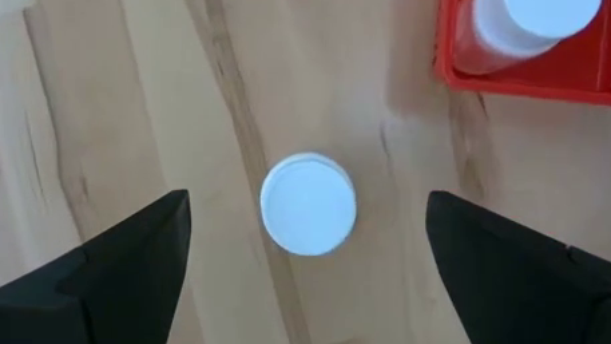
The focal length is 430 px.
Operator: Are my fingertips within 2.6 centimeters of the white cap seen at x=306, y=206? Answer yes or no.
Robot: No
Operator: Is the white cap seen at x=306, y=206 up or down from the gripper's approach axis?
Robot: Down
